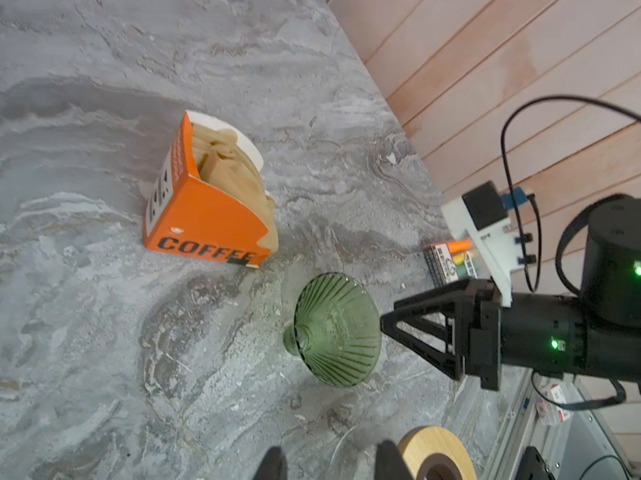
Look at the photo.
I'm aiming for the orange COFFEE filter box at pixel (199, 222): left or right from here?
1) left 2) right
1
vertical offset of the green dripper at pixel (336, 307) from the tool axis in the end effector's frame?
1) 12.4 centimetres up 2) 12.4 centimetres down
2
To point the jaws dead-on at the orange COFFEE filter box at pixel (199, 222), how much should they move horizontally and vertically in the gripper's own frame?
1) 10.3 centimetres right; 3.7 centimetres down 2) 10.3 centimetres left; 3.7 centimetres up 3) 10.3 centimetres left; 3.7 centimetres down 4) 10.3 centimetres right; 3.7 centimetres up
3
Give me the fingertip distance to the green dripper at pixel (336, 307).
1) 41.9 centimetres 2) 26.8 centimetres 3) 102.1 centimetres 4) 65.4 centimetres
2
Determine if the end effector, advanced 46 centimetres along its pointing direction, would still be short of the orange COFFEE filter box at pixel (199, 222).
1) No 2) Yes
1
